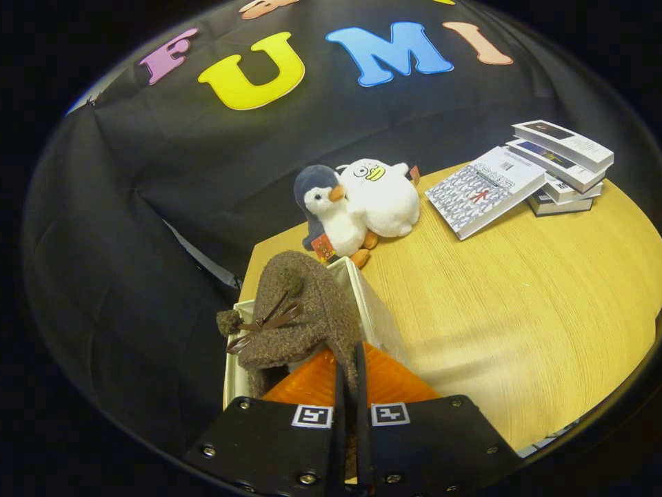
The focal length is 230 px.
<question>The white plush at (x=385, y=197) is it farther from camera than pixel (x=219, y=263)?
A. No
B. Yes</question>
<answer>A.</answer>
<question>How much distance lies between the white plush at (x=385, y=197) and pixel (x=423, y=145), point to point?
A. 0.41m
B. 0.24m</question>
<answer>A.</answer>
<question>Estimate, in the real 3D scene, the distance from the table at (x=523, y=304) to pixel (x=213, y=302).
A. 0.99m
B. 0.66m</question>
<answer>A.</answer>
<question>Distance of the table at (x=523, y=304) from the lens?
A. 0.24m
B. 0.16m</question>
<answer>A.</answer>
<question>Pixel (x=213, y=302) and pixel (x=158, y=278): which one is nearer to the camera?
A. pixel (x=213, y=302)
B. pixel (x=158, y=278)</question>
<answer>B.</answer>
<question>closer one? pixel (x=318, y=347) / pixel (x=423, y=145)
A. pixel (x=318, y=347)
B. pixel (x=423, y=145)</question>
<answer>A.</answer>
